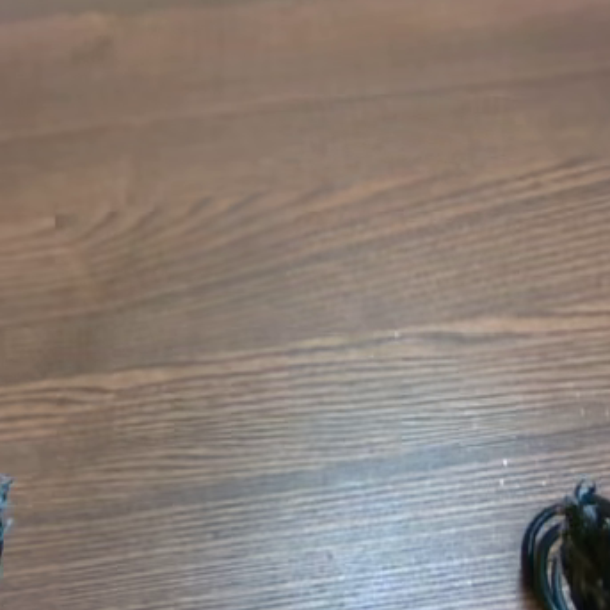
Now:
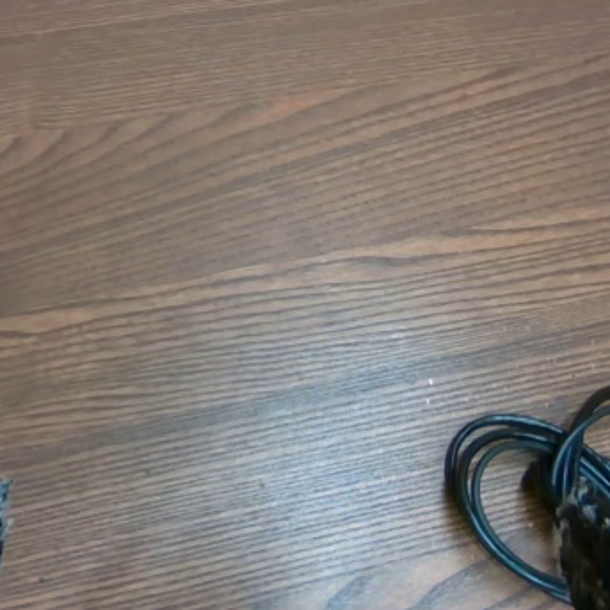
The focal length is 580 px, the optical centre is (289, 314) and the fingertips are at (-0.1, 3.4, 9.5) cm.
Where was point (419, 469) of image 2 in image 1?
[493, 553]
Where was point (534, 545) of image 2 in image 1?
out of view
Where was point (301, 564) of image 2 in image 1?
out of view
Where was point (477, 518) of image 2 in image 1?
out of view
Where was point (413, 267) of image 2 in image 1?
[486, 345]
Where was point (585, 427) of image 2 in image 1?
out of view
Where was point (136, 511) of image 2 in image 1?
[202, 573]
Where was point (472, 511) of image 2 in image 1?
[553, 604]
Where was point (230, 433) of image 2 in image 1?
[299, 500]
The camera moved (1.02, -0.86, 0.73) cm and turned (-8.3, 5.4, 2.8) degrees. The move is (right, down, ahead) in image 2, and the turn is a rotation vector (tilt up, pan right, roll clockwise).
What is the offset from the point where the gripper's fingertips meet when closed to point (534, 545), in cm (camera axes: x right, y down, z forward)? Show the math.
Same point in image 1: out of view, so can't triangulate
Depth ≈ 26.6 cm
Right of the camera = (x - centre x) × depth / focal length = (534 - 289) × 26.6 / 580 = 11.2 cm
Down from the camera = (y - centre y) × depth / focal length = (545 - 314) × 26.6 / 580 = 10.6 cm
From the fingertips = (right, down, depth) - fingertips = (11.2, 10.6, 26.6) - (-0.1, 3.4, 9.5) = (11.3, 7.2, 17.1) cm
Between the fingers? no
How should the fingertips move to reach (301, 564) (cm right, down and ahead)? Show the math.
Same point in image 1: out of view, so can't triangulate
Depth ≈ 25.7 cm
Right of the camera = (x - centre x) × depth / focal length = (301 - 289) × 25.7 / 580 = 0.5 cm
Down from the camera = (y - centre y) × depth / focal length = (564 - 314) × 25.7 / 580 = 11.1 cm
From the fingertips = (right, down, depth) - fingertips = (0.5, 11.1, 25.7) - (-0.1, 3.4, 9.5) = (0.6, 7.7, 16.2) cm
Between the fingers? no
